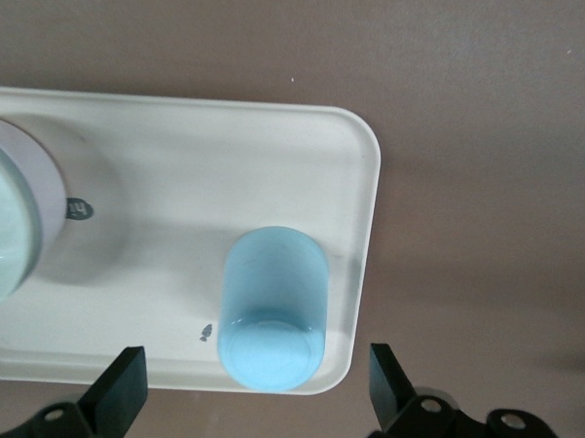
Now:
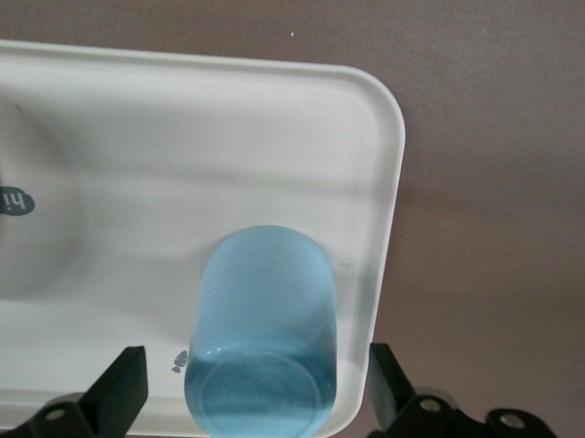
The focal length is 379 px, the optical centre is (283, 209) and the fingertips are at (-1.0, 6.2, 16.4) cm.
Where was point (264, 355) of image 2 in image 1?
[273, 324]
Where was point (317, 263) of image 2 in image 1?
[313, 256]
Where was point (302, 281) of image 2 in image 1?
[300, 270]
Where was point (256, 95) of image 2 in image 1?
[264, 128]
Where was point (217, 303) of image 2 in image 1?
[239, 286]
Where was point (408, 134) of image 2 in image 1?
[383, 156]
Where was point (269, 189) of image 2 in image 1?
[275, 198]
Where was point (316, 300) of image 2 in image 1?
[310, 284]
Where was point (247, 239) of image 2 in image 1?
[259, 238]
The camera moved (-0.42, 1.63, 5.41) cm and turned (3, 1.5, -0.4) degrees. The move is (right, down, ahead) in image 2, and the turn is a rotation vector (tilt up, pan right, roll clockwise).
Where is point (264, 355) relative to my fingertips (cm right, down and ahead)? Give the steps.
In image 1: (273, 324)
Lens distortion: small
With the camera's turn undone = (273, 324) rotated by (-3, -1.5, 0.4) degrees = (262, 346)
Disparity in y = 346 − 355 = -9 px, too small to triangulate
Estimated depth ≈ 12.3 cm
Right of the camera = (x − centre x) × depth ÷ focal length = (264 − 283) × 12.3 ÷ 379 = -0.6 cm
Down from the camera = (y − centre y) × depth ÷ focal length = (355 − 209) × 12.3 ÷ 379 = 4.7 cm
Offset = (right, down, depth) − fingertips = (-0.6, 4.7, 12.3) − (-1.0, 6.2, 16.4) = (0.4, -1.5, -4.1) cm
Is that point where the fingertips would close? maybe
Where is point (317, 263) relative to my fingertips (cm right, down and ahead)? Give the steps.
In image 1: (313, 256)
Lens distortion: small
With the camera's turn undone = (313, 256) rotated by (-3, -1.5, 0.4) degrees = (303, 276)
Disparity in x = 303 − 317 = -14 px
Pixels from centre = 303 − 283 = 20 px
Depth = (focal length × move right − pixels from centre × move ahead) ÷ disparity = (379 × (-0.42) − 20 × 5.41) ÷ (-14) = (-159.18 − 108.2) ÷ (-14) = -267.38 ÷ (-14) = 19.1 cm
Right of the camera = (x − centre x) × depth ÷ focal length = (317 − 283) × 19.1 ÷ 379 = 1.7 cm
Down from the camera = (y − centre y) × depth ÷ focal length = (263 − 209) × 19.1 ÷ 379 = 2.7 cm
Offset = (right, down, depth) − fingertips = (1.7, 2.7, 19.1) − (-1.0, 6.2, 16.4) = (2.7, -3.5, 2.7) cm
Is that point where the fingertips would close? no
